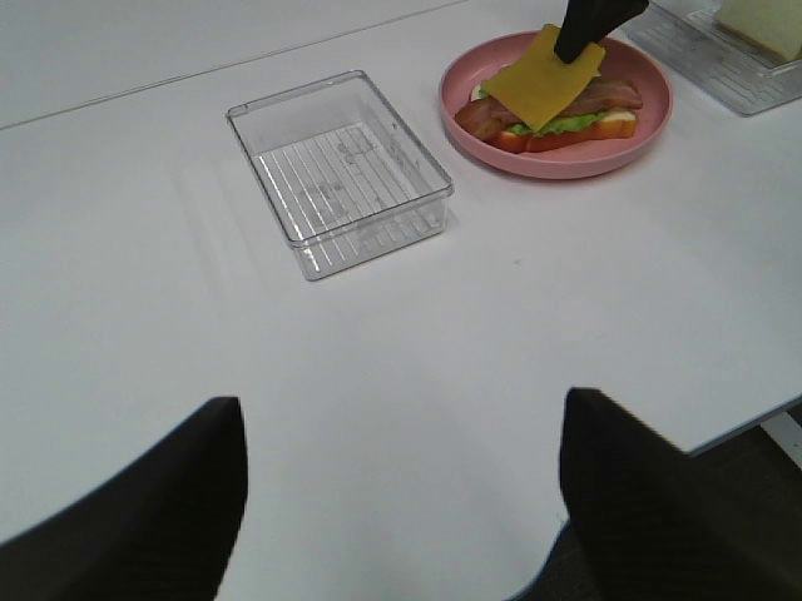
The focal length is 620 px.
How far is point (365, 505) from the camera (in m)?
0.36
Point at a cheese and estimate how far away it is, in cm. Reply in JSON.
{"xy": [539, 84], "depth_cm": 53.0}
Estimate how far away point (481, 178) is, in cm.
54.2
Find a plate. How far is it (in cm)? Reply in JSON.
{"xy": [594, 157], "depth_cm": 54.4}
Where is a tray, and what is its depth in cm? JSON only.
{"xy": [355, 188], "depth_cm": 54.3}
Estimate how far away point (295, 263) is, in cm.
48.8
